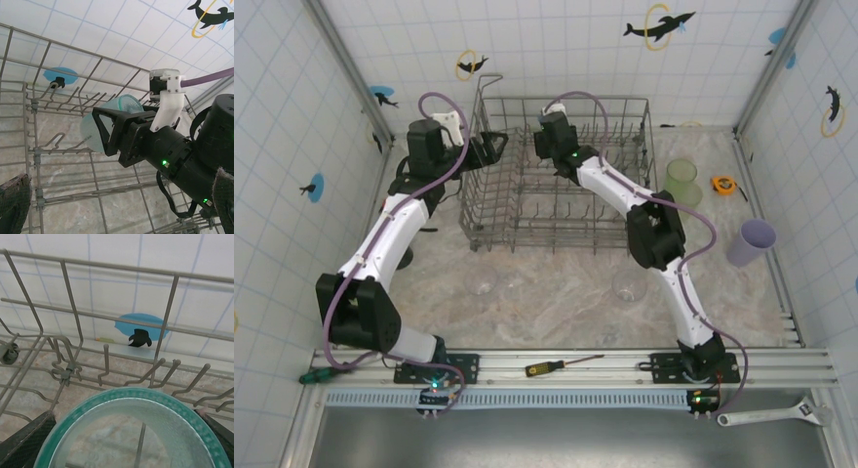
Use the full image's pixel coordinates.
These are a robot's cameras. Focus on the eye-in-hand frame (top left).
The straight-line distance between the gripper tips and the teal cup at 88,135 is 242 mm.
